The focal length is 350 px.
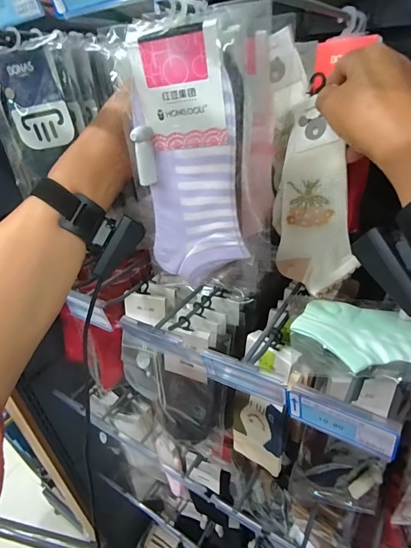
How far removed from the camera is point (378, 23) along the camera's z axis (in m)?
0.400

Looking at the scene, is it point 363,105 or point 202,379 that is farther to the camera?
point 202,379

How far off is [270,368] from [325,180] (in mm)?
216

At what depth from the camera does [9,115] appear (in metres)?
0.393

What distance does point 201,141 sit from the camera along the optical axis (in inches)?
11.33

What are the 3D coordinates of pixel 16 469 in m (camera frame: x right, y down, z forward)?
(-0.745, 0.771, 1.374)

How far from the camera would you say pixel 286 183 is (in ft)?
1.241

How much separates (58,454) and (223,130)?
77.9 centimetres

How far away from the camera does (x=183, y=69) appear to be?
0.865 feet

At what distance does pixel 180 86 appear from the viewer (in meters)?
0.270

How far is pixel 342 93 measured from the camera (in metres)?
0.268

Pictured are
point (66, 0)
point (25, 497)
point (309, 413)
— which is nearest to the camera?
point (66, 0)

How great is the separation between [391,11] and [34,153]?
1.431ft

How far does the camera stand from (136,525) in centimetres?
113.1

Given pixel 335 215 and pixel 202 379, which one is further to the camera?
pixel 202 379

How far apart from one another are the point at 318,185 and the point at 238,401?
29.4cm

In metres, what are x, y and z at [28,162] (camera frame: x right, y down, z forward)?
(-0.210, -0.133, 0.414)

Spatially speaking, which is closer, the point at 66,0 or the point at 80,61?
the point at 66,0

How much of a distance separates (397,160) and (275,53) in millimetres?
215

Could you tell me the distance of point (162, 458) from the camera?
0.702 m

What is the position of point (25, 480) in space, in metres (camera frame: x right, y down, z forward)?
(-0.727, 0.835, 1.405)

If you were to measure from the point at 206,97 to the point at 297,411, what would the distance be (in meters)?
0.271

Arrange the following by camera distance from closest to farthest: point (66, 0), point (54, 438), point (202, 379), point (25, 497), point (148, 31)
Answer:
1. point (66, 0)
2. point (148, 31)
3. point (202, 379)
4. point (54, 438)
5. point (25, 497)
